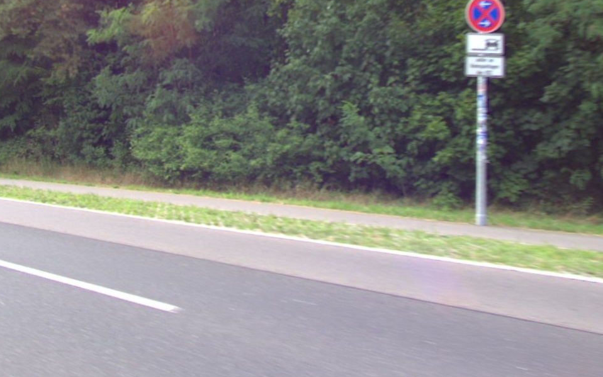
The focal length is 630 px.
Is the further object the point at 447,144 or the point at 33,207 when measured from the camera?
the point at 447,144

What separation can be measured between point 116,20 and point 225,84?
4514mm

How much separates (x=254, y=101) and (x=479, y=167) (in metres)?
6.10

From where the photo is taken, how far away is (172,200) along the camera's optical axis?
1297 centimetres

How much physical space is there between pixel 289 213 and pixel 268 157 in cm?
424

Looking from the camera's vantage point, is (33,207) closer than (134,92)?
Yes

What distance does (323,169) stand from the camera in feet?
48.5

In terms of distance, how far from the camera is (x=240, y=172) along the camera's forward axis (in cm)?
1530

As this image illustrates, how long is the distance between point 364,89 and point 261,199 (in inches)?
133

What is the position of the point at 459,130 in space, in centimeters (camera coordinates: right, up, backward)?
(330, 122, -1382)

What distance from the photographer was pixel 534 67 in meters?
12.3

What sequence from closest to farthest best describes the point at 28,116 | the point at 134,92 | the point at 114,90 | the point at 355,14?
the point at 355,14 → the point at 114,90 → the point at 134,92 → the point at 28,116

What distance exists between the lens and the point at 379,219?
1069 centimetres

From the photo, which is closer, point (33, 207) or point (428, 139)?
point (33, 207)

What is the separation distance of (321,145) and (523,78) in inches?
182

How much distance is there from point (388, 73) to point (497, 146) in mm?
3189

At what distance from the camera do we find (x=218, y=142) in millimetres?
15402

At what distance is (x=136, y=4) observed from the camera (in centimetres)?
2014

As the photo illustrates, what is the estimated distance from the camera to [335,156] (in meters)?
14.7

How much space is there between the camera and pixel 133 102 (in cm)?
1803

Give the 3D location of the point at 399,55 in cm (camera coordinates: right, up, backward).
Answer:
(211, 283, -1386)

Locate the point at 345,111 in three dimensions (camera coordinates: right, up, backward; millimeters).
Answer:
(1021, 1784, -15058)

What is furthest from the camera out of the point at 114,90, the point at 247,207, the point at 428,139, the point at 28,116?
the point at 28,116
